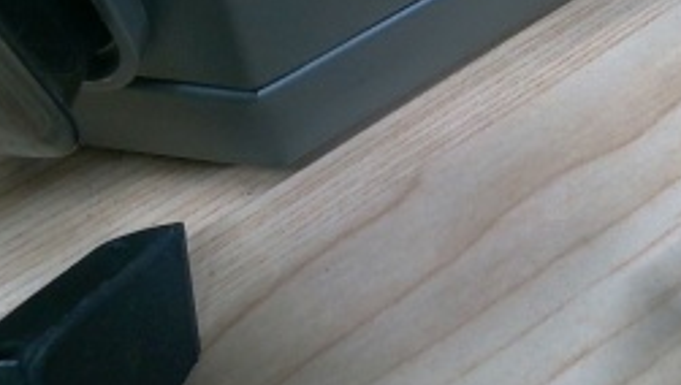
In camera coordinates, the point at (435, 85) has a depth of 0.149 metres.
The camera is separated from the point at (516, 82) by 0.148 metres.
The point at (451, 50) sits 0.135 metres from the camera.
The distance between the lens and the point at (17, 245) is 0.138 metres.
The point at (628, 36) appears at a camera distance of 0.152 metres.
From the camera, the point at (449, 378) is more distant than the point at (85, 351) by 0.045 metres.
